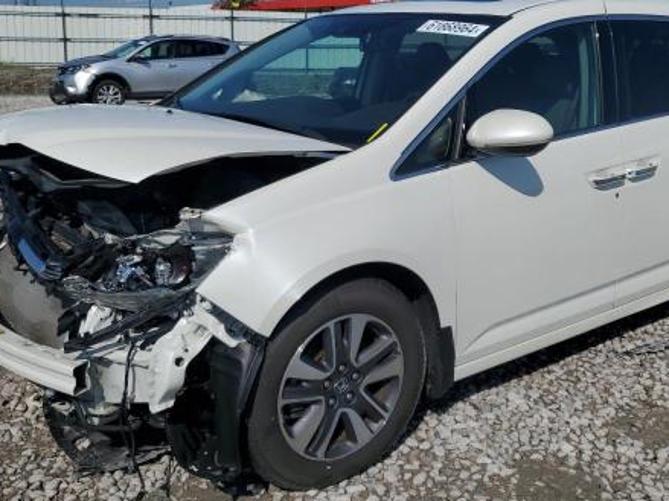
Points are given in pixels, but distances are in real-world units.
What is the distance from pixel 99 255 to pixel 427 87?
1.43 metres

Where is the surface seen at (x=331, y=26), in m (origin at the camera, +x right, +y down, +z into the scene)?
(-0.02, -1.17, 4.32)

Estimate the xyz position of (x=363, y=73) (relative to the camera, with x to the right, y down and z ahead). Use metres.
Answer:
(0.13, -0.81, 3.80)

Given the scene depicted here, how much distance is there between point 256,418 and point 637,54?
8.74 feet

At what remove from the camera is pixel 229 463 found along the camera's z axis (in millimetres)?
2858

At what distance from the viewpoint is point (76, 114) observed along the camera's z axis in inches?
143

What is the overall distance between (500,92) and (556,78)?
15.6 inches

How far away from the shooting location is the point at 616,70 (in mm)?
3919

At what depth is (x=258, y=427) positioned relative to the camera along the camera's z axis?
2872mm

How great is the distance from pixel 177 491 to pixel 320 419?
62 centimetres

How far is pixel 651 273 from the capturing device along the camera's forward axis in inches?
164

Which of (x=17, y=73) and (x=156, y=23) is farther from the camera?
(x=156, y=23)

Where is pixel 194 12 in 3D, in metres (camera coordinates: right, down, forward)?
(-5.39, -9.16, 32.17)

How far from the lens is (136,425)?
2.95 meters

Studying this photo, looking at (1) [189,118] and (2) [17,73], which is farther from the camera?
(2) [17,73]

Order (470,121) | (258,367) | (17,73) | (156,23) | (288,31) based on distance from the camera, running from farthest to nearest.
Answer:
(156,23), (17,73), (288,31), (470,121), (258,367)

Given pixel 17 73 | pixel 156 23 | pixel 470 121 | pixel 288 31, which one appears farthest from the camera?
pixel 156 23

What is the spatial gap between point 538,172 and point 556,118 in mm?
384

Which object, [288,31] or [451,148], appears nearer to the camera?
[451,148]

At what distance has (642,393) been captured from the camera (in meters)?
3.95

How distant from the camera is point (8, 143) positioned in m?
3.39

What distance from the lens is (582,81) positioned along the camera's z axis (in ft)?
12.5

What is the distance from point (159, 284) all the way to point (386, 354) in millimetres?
874
